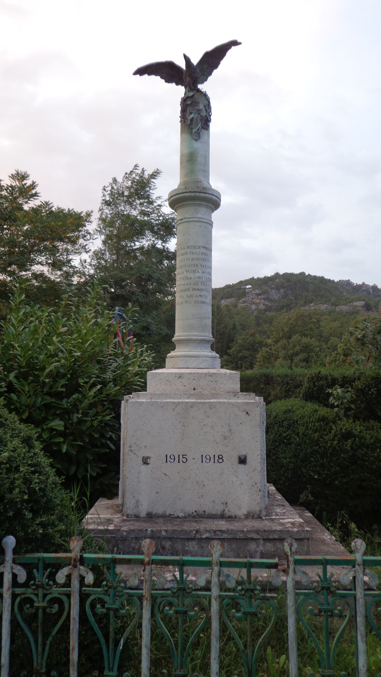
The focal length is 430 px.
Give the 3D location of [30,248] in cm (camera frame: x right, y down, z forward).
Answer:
(-552, -311, 1498)

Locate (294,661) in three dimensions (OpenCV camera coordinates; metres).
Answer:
(0.42, 1.29, 1.74)

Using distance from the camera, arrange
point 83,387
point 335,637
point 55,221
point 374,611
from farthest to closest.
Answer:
point 55,221
point 83,387
point 374,611
point 335,637

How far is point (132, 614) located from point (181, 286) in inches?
118

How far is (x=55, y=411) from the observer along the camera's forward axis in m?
4.15

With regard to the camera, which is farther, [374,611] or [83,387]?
[83,387]

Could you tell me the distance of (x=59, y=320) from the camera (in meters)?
4.65

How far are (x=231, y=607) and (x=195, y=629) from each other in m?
0.86

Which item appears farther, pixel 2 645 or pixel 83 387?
pixel 83 387

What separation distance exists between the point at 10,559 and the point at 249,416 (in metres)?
2.35

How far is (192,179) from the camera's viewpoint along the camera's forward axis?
15.1 ft

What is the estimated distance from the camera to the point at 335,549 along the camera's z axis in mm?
3455

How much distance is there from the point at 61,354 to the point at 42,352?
22 centimetres

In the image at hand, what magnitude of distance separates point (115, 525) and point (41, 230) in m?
13.3

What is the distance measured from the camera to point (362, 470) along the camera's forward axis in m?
4.93

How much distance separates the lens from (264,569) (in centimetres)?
288

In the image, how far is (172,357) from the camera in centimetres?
443

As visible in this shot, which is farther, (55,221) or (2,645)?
(55,221)

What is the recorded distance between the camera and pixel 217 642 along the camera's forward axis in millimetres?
1754

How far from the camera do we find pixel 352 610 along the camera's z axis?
1.85m

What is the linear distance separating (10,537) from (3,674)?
0.59m

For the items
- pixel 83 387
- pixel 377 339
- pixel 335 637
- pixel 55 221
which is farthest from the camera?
pixel 55 221

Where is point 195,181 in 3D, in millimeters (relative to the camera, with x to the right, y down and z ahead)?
(51, -1633, 4516)
